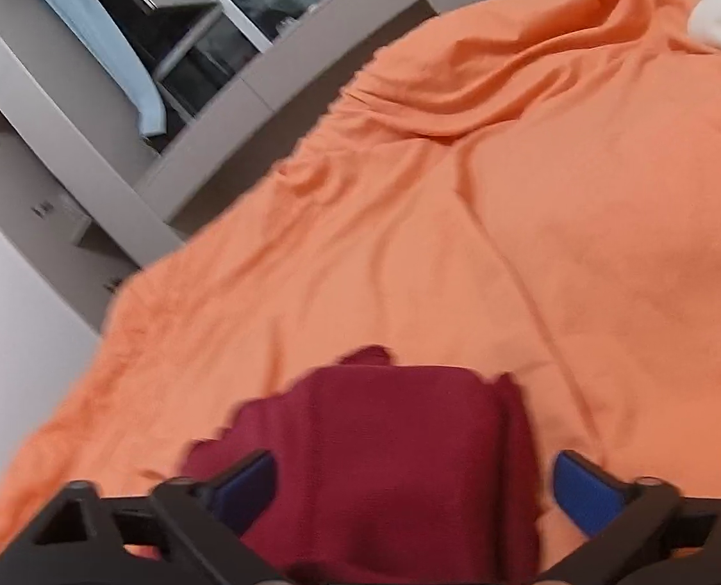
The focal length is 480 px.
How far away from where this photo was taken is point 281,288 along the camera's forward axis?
60.7cm

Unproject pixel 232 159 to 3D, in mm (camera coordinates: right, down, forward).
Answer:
(-534, -558, 1881)

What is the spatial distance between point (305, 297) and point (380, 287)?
0.140 metres

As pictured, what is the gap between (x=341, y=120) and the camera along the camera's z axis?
768 mm

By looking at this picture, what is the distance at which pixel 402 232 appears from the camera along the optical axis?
0.441m

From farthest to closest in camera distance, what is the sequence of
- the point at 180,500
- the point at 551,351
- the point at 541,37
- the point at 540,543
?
1. the point at 541,37
2. the point at 551,351
3. the point at 540,543
4. the point at 180,500

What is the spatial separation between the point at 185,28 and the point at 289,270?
84.51 inches

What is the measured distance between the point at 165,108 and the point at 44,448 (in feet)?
5.246

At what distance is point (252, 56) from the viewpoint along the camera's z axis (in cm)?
220.2

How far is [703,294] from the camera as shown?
0.151 metres

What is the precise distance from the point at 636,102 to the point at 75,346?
2194 millimetres

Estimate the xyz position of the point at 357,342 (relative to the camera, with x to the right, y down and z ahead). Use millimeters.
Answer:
(-2, 38, 359)

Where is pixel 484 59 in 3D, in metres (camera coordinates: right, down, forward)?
(0.156, -0.317, 0.569)

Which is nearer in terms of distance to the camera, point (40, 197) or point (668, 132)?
point (668, 132)

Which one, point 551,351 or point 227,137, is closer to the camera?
point 551,351

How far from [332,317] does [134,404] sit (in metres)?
0.635

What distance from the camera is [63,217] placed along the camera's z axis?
6.746 feet

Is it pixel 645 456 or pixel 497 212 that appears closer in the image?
pixel 645 456

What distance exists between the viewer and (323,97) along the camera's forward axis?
67.14 inches

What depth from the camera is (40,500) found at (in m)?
0.774

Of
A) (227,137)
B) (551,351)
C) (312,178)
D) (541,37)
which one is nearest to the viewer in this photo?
(551,351)

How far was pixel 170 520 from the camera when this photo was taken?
0.071 metres

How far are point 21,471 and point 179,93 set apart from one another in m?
2.087
